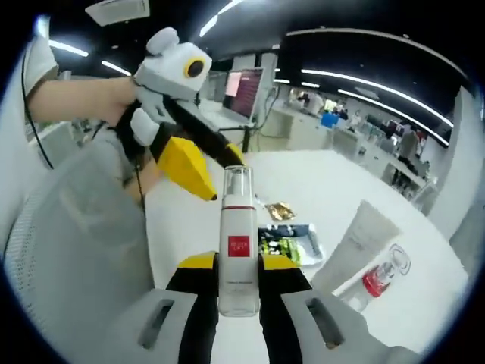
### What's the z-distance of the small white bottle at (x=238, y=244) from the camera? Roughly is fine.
10 cm from the camera.

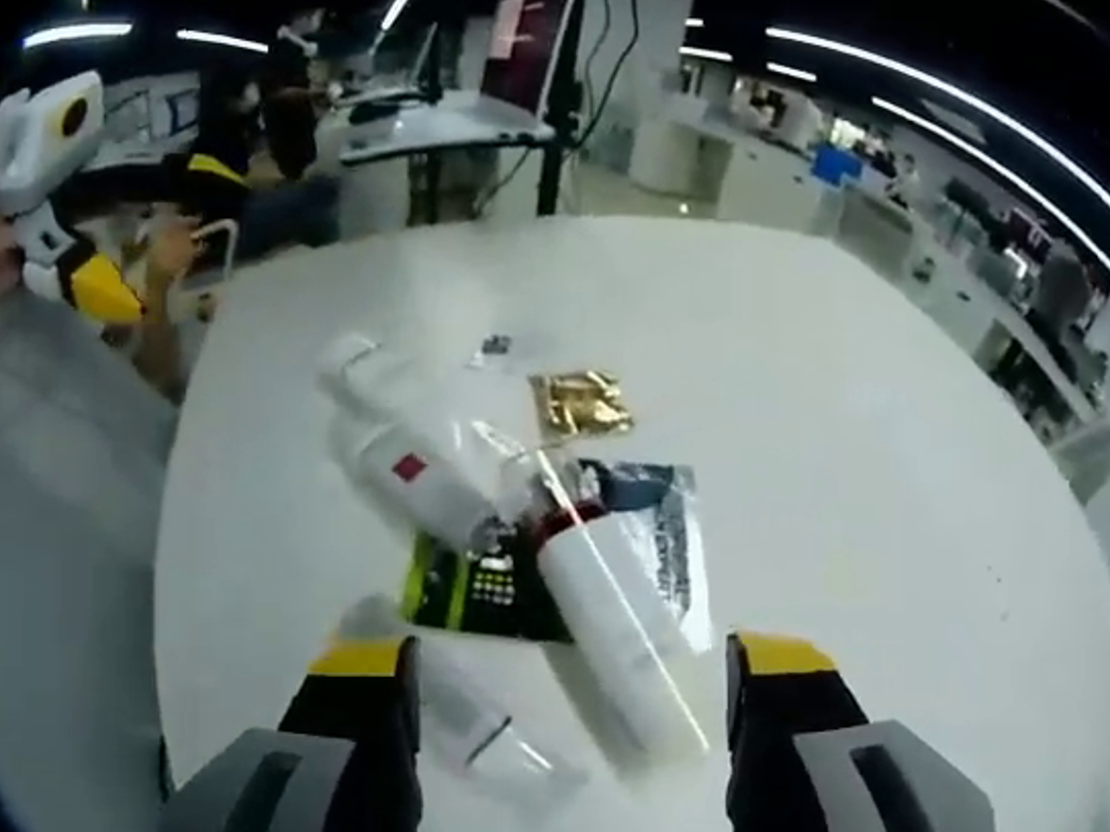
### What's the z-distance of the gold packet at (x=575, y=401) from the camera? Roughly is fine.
31 cm from the camera.

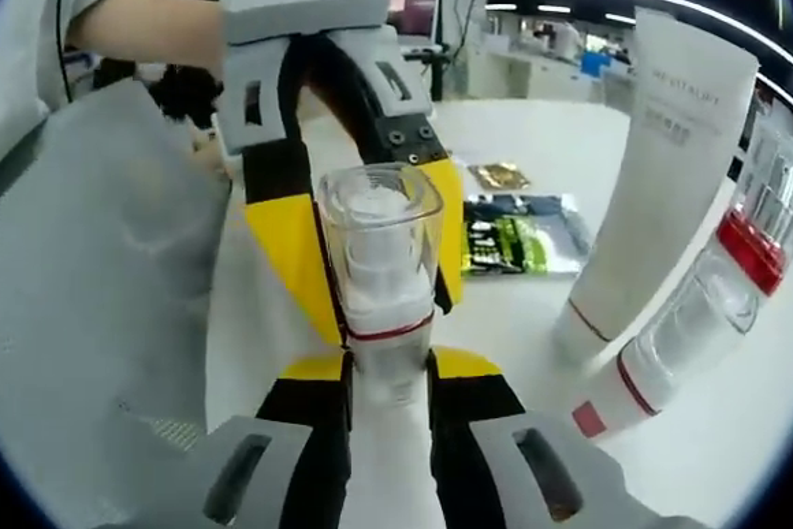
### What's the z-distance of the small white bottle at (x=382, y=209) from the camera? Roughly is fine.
7 cm from the camera.

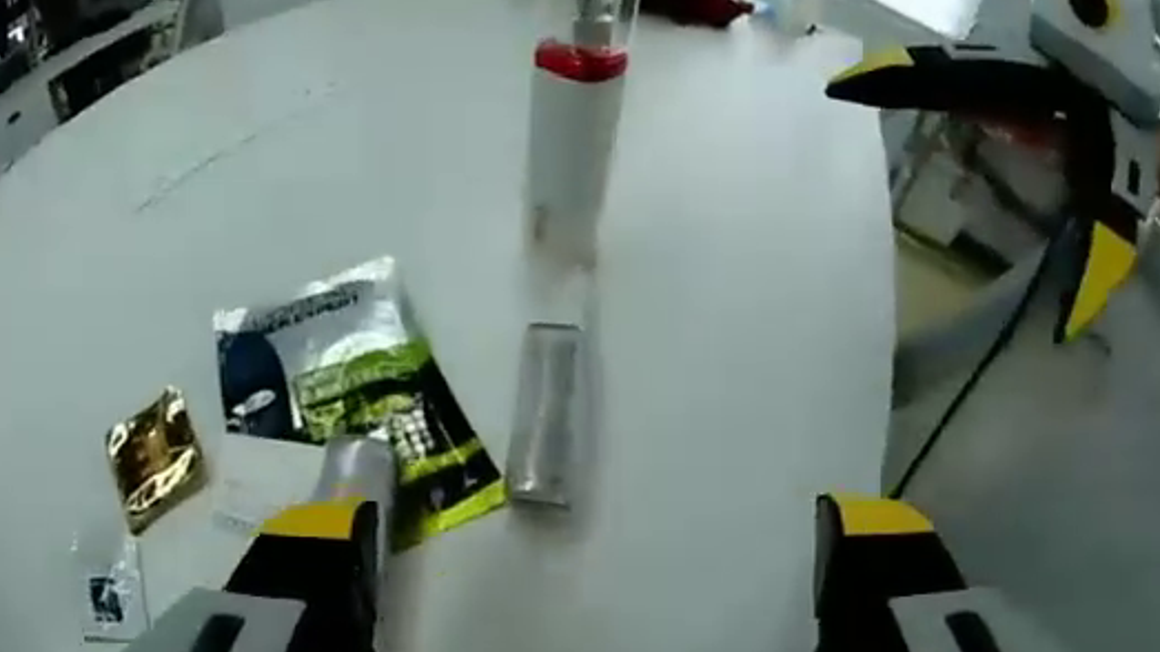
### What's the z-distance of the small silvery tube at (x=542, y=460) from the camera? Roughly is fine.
17 cm from the camera.

